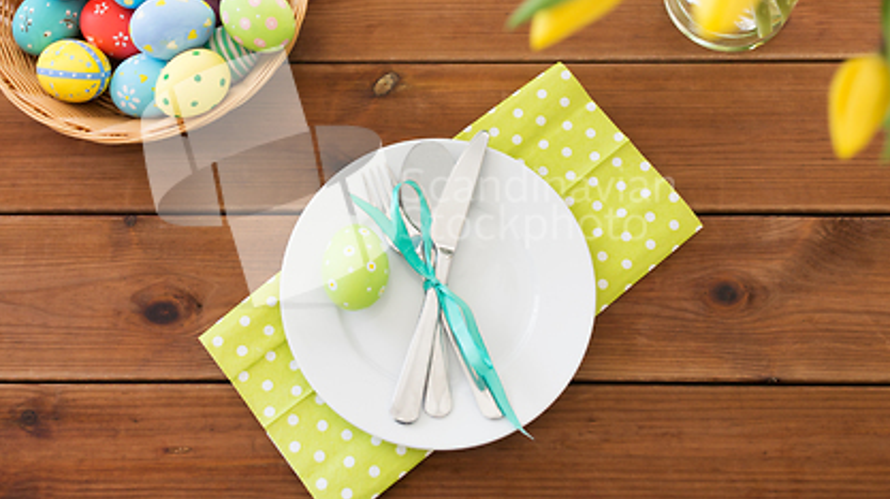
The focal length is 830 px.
<question>Decide: the green polka dot napkin at [590, 192] or the fork at [438, 355], larger in actual size.</question>
<answer>green polka dot napkin</answer>
<question>How wide do my fingers need to spread to hold the fork at [438, 355]? Report lengths in centimetres.</question>
<answer>2.1</answer>
<question>how wide the green polka dot napkin at [590, 192] is? Report lengths in centimetres.</question>
<answer>16.1</answer>
<question>The teal ribbon bow at [445, 295] from the white plate at [485, 274], distance? Report lengths in centimetres.</question>
<answer>3.8</answer>
<question>What's the distance to the knife at [445, 252] from the camera position? Report lengths in centimetres.</question>
<answer>57.9</answer>
<question>How long is the teal ribbon bow at [445, 295], measured along its longest visible side? Report lengths in centimetres.</question>
<answer>18.4</answer>
<question>Can u tell how long the knife at [445, 252] is
Report lengths in centimetres.</question>
<answer>21.0</answer>
